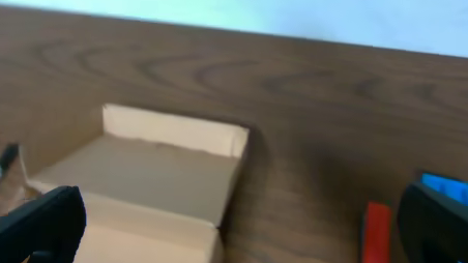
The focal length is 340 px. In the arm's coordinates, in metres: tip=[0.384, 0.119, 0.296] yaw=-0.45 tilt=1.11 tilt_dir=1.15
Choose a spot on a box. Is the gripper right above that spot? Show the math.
Box: at (163, 179)
Spot straight below the gripper: below the picture
Gap right in the picture ≈ -0.092 m
Gap up in the picture ≈ 0.114 m
Picture right, in the arm's axes = (cos(yaw), sin(yaw)) = (cos(-0.45), sin(-0.45)) = (0.900, -0.435)
Picture up, in the arm's axes = (-sin(yaw), cos(yaw)) = (0.435, 0.900)
Move = gap right · picture right + gap up · picture up = -0.092 · (0.900, -0.435) + 0.114 · (0.435, 0.900) = (-0.033, 0.143) m
New position = tip + move = (0.384, 0.119) + (-0.033, 0.143) = (0.351, 0.262) m
Distance to move = √((-0.033)² + 0.143²) = 0.147 m
Lined up (within 0.02 m)? 0.147 ≥ 0.02, so no
